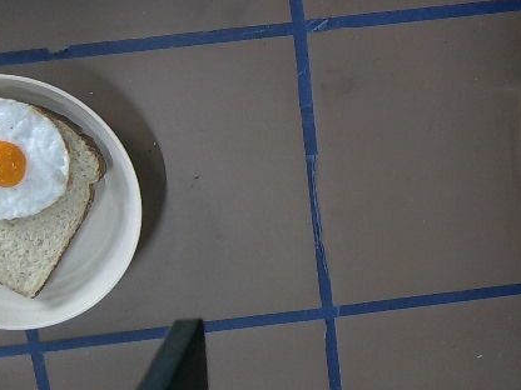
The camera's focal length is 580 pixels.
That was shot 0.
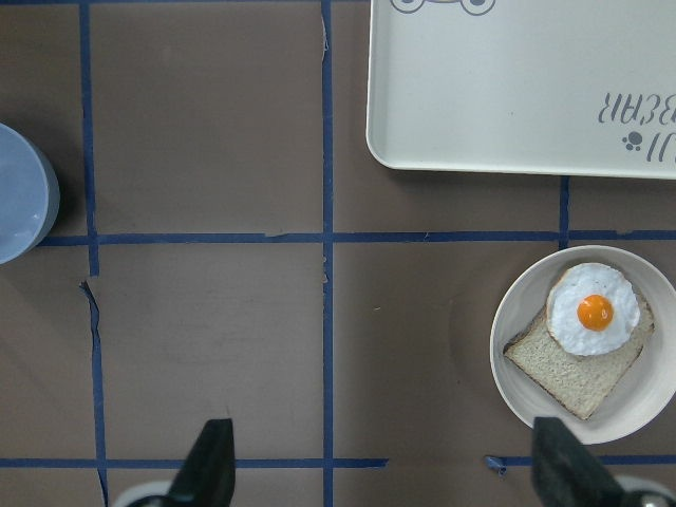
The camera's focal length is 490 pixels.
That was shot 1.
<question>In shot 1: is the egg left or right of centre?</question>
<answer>Right.</answer>
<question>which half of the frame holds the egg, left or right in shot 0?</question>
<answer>Left.</answer>
